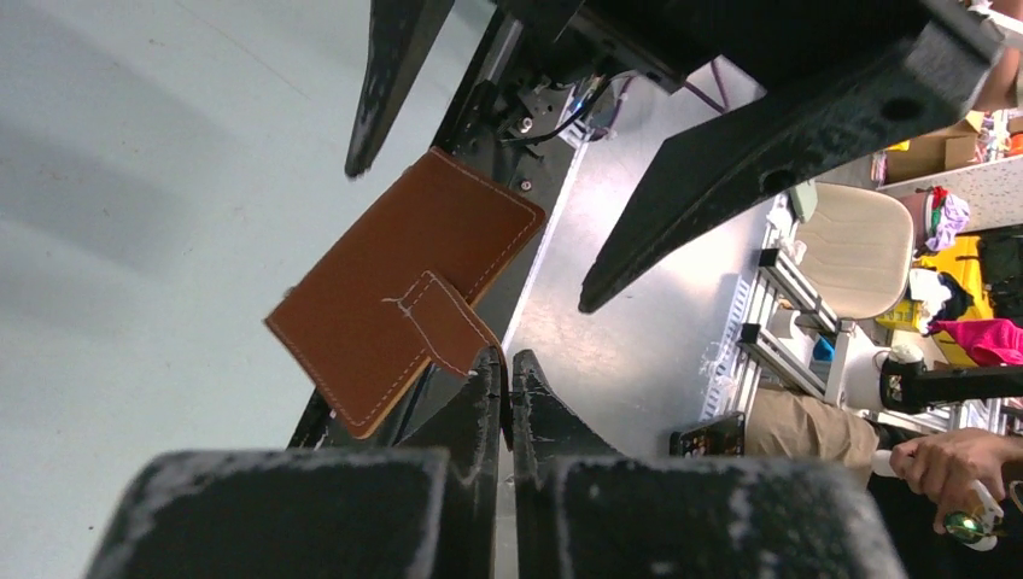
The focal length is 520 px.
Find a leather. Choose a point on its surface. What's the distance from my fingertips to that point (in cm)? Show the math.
Where the fingertips would meet: pixel (509, 357), depth ~ 14.9 cm
Leather: pixel (374, 316), depth ~ 19.1 cm
Ahead = object depth - fingertip depth = 19.1 - 14.9 = 4.2 cm
Right of the fingertips ~ -5.0 cm
Down from the fingertips ~ -0.9 cm
Straight-line distance = sqrt(ahead**2 + right**2 + down**2) = sqrt(4.2**2 + (-5.0)**2 + (-0.9)**2) = 6.6 cm
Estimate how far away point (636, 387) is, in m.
0.60
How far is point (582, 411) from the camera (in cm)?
54.2
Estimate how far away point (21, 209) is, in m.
0.28
